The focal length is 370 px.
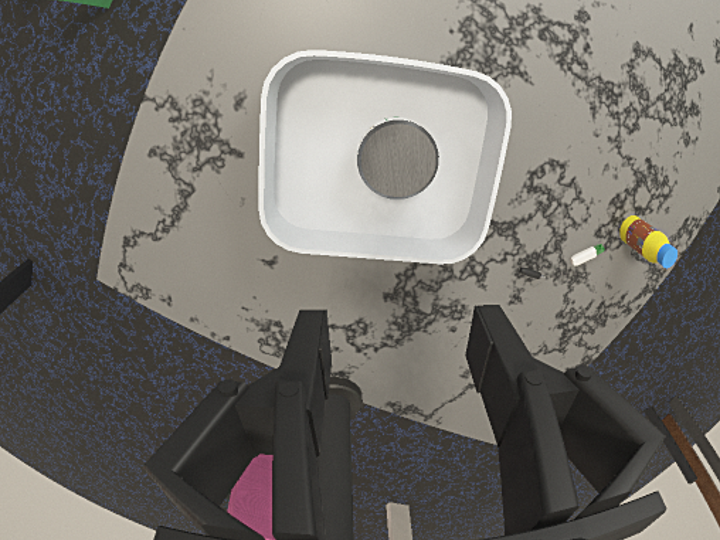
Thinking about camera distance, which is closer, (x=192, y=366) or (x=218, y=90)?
(x=218, y=90)

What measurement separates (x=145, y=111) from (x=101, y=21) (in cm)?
113.7

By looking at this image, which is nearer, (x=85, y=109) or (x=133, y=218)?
(x=133, y=218)

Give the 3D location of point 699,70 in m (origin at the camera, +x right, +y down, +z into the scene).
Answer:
(0.495, -0.292, 0.319)

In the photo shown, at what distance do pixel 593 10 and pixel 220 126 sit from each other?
464mm

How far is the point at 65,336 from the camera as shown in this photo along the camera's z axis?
1.583 metres

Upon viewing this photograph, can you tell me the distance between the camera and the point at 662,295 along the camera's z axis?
1554 mm

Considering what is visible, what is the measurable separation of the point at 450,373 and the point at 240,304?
13.23 inches

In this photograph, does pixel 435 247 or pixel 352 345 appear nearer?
pixel 435 247

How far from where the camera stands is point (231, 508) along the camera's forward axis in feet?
5.062

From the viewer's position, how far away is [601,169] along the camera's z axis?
40.2 centimetres

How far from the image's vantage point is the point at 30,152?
3.615 ft

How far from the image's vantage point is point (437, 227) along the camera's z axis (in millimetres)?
436

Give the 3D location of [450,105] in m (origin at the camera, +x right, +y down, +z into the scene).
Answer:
(0.097, -0.178, 0.366)

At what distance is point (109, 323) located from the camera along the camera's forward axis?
5.047ft

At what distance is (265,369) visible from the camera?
1.674 m

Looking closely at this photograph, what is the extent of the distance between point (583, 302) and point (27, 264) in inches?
84.90

